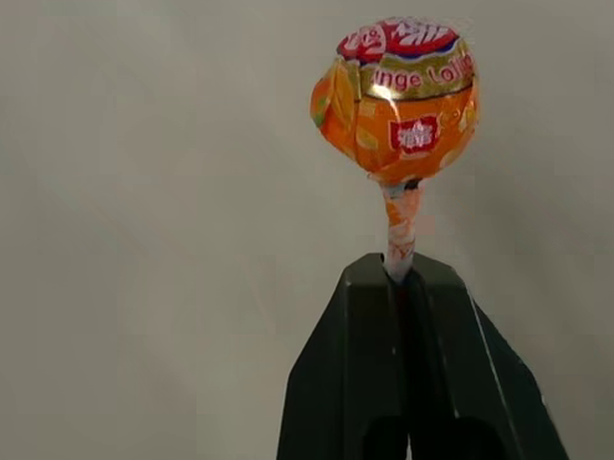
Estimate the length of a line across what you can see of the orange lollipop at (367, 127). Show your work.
True size ≈ 2.7 cm
Opposite edges: (311, 100), (446, 166)
Apparent size = sqrt((446 - 311)^2 + (166 - 100)^2) = 150 px
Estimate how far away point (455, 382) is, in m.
0.06
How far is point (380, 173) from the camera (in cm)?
8.2
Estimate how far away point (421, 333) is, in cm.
7.0
